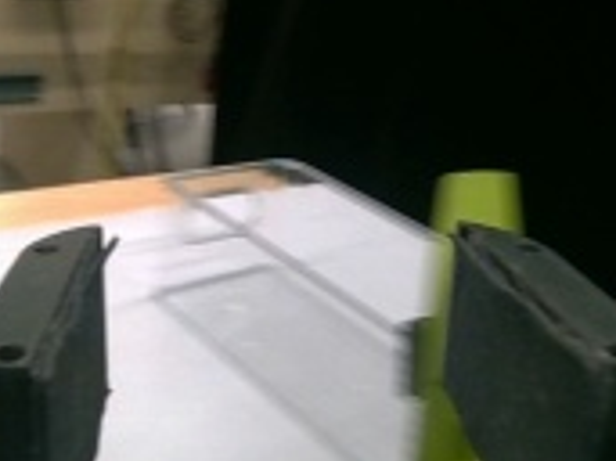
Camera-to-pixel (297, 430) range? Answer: 14.4in
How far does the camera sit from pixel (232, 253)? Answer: 20.4in
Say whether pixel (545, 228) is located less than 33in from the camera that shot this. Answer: Nope
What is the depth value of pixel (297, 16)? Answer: 57.7in
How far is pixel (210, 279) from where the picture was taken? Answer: 18.9in
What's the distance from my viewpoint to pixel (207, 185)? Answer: 26.2in
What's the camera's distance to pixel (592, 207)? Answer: 50.6in
